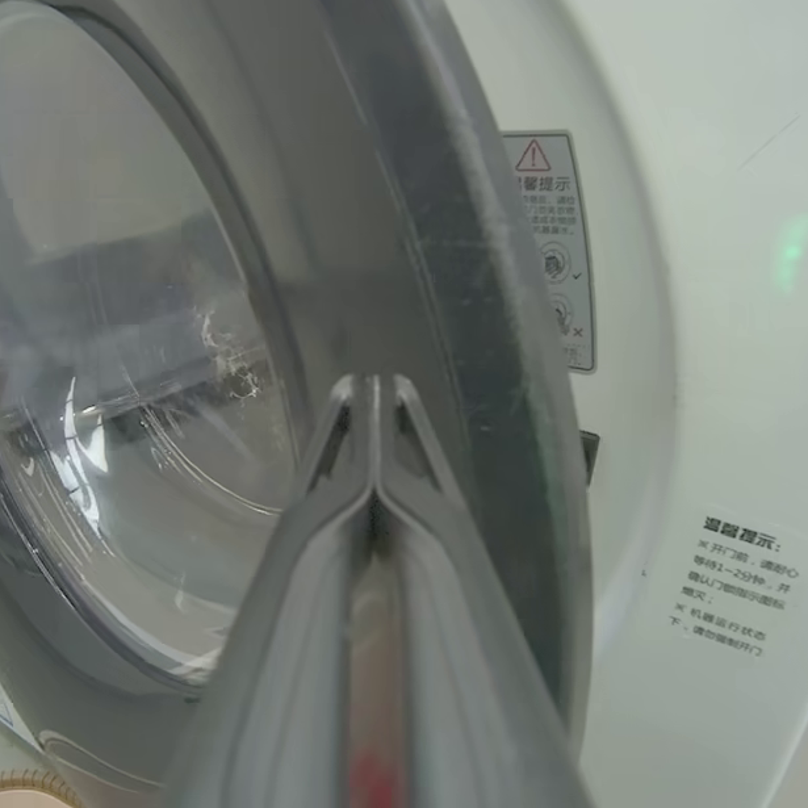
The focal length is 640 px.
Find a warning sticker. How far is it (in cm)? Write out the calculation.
Pixel: (539, 149)
Endpoints: (535, 133), (594, 342)
Size in pixels = √((594 - 535)² + (342 - 133)²) = 217 px
Actual size ≈ 6.9 cm
Depth = focal length · actual size / size in pixels = 640 · 6.9 / 217 = 20.4 cm
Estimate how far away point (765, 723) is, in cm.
21.0
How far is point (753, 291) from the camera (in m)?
0.171
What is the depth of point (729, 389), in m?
0.181
